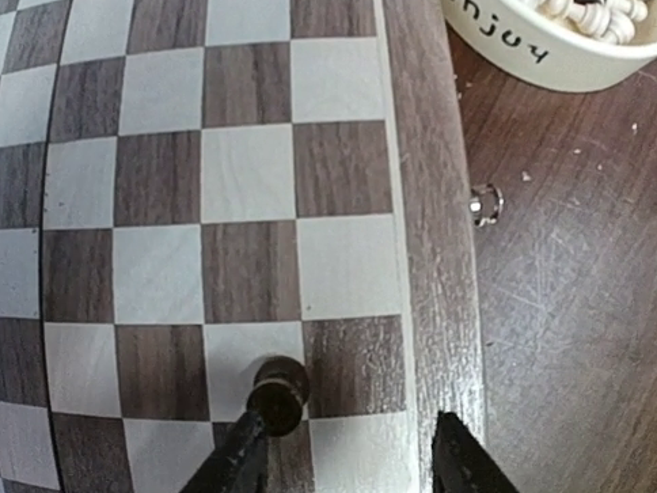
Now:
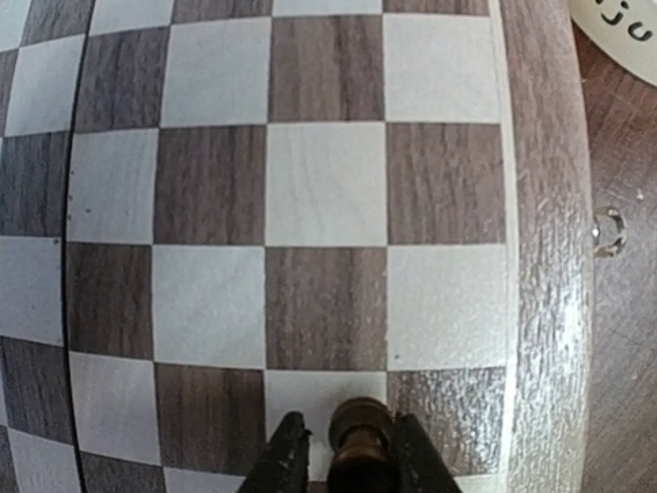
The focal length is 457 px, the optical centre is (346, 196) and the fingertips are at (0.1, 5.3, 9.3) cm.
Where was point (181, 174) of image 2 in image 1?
[135, 171]
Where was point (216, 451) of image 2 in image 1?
[166, 400]
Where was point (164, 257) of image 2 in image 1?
[123, 237]
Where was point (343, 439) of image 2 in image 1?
[266, 376]
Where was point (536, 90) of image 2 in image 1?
[415, 91]
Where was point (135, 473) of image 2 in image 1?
[99, 427]
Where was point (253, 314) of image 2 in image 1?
[193, 278]
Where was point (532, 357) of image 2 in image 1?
[425, 306]
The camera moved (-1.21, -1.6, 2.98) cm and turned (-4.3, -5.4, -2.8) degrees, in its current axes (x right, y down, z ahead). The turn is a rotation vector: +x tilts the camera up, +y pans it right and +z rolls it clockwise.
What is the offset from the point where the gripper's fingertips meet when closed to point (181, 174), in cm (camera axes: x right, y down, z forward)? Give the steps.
Match in image 1: (135, 171)
Lens distortion: noticeable, but triangulation still works here
With the camera's turn undone = (135, 171) rotated by (4.3, 5.4, 2.8) degrees = (186, 129)
Disparity in y = 129 - 174 = -45 px
Pixels from centre = 129 - 196 = -67 px
Depth = (focal length × move down - pixels from centre × move ahead) / disparity = (457 × (-1.6) - (-67) × 2.98) / (-45) = (-731.2 - (-199.66)) / (-45) = -531.54 / (-45) = 11.8 cm
Right of the camera ≈ -4.5 cm
Down from the camera ≈ -0.6 cm
Offset = (right, down, depth) - fingertips = (-4.5, -0.6, 11.8) - (0.1, 5.3, 9.3) = (-4.6, -5.9, 2.5) cm
Would closing now pinch that exact spot? no
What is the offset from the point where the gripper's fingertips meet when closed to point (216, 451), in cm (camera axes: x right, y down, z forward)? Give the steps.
Match in image 1: (166, 400)
Lens distortion: too large to triangulate
Estimated depth ≈ 10.3 cm
Right of the camera ≈ -3.4 cm
Down from the camera ≈ 6.6 cm
Offset = (right, down, depth) - fingertips = (-3.4, 6.6, 10.3) - (0.1, 5.3, 9.3) = (-3.5, 1.3, 1.0) cm
Would closing now pinch that exact spot? maybe
